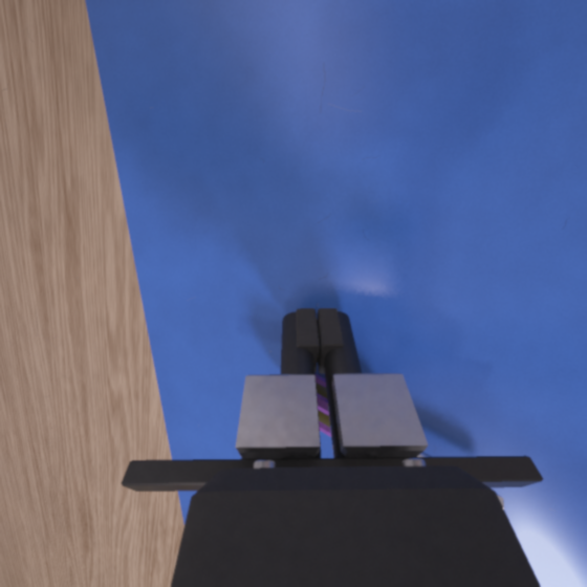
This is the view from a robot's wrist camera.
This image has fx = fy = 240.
- required lateral move for the spot at pixel (x=492, y=236): right
- the spot at pixel (x=330, y=74) axial distance ahead of gripper: 0.05 m
- required lateral move for the spot at pixel (x=166, y=218): left
